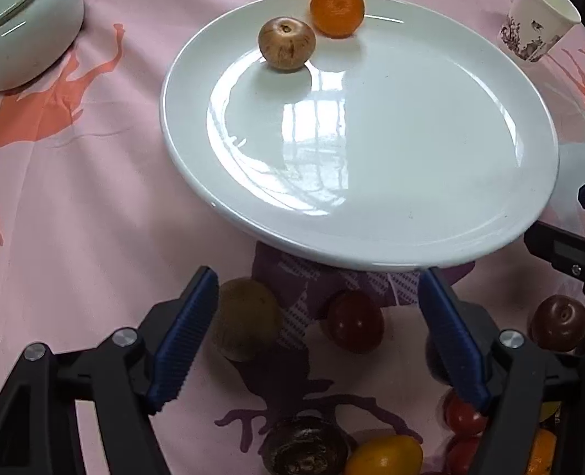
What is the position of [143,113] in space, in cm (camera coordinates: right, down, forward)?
(-10.7, -8.3, 21.1)

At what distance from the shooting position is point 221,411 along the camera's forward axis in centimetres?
16.3

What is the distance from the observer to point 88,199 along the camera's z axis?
0.628 ft

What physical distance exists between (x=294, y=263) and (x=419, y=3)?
293 millimetres

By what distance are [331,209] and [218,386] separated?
11.5cm

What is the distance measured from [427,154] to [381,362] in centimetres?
12.8

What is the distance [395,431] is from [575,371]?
0.124 m

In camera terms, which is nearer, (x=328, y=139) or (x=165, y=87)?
(x=165, y=87)

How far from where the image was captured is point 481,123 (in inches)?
7.81

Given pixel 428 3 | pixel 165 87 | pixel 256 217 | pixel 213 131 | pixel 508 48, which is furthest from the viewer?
pixel 428 3

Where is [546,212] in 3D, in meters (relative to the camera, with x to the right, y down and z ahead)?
(0.193, -0.011, 0.206)

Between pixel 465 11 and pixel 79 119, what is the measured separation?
0.391 meters

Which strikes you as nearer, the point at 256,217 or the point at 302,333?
the point at 256,217

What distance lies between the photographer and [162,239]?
0.188m

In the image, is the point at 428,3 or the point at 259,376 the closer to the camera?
the point at 259,376

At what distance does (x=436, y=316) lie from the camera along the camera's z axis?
0.101 meters

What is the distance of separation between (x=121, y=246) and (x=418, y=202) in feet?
0.577

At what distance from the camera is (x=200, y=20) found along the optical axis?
0.236 meters

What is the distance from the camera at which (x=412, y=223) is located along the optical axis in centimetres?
17.4

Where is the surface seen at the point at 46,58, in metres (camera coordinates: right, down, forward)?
(-0.228, -0.146, 0.213)

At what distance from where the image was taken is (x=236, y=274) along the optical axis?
0.185 m

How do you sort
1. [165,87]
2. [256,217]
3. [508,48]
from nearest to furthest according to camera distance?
[256,217] → [165,87] → [508,48]

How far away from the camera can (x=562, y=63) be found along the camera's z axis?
258 mm
